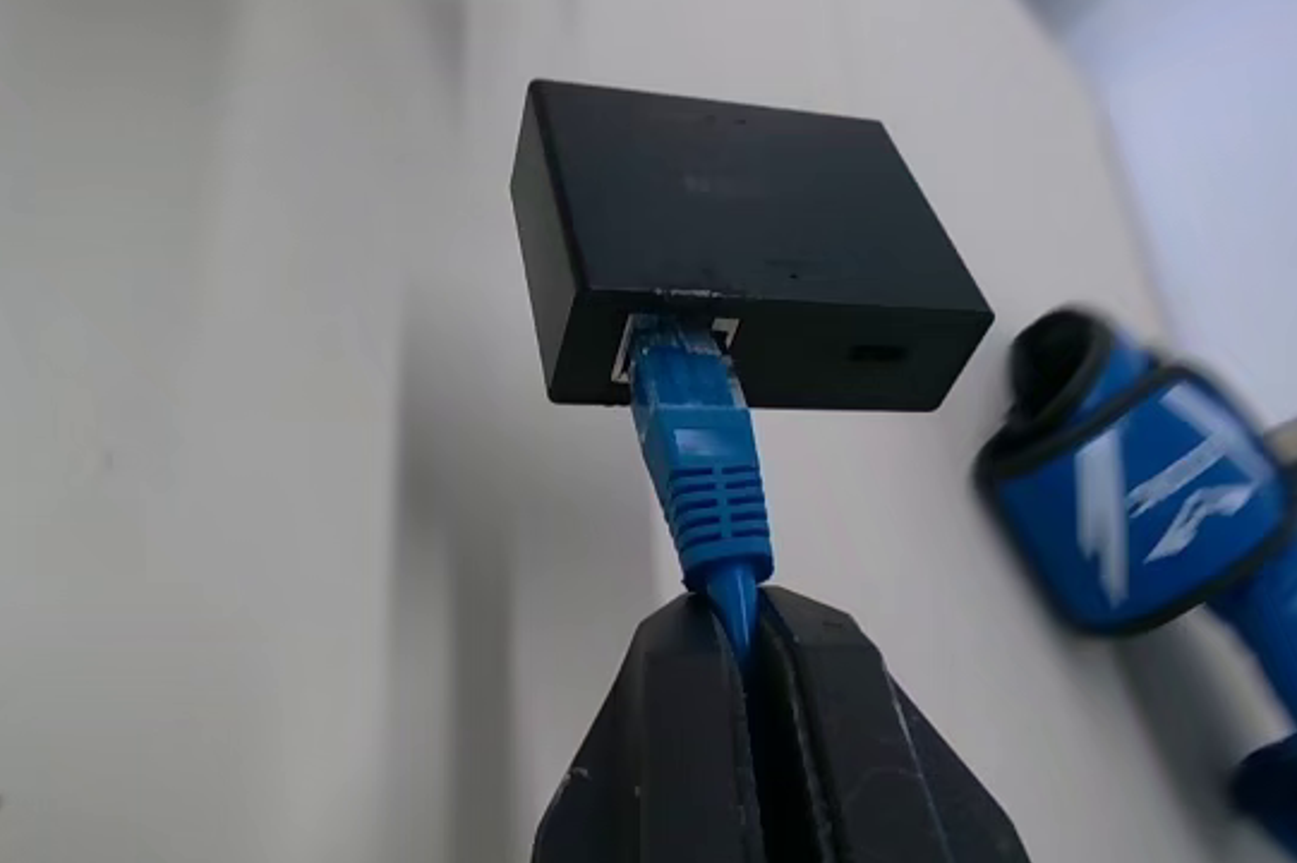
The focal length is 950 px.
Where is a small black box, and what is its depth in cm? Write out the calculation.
Location: (785, 226)
Endpoints: (522, 242), (956, 251)
Size in pixels = √((956 − 522)² + (251 − 242)²) = 434 px
True size ≈ 5.9 cm
Depth = focal length × true size / size in pixels = 950 × 5.9 / 434 = 12.9 cm
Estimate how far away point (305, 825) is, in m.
0.129
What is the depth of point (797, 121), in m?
0.141
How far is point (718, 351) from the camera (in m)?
0.111
